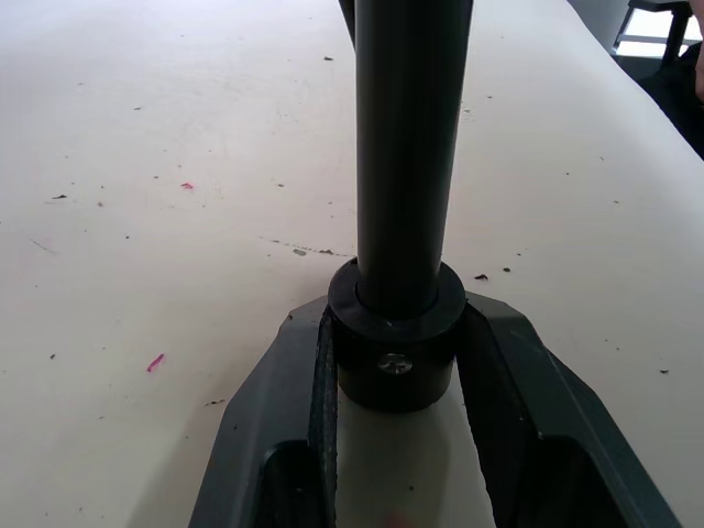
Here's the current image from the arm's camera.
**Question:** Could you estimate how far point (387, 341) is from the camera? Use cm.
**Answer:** 7.8 centimeters.

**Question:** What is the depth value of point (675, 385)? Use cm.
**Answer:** 10.4 centimeters.

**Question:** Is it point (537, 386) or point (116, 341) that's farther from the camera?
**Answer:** Point (116, 341).

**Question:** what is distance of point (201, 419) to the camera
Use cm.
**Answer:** 9.7 centimeters.

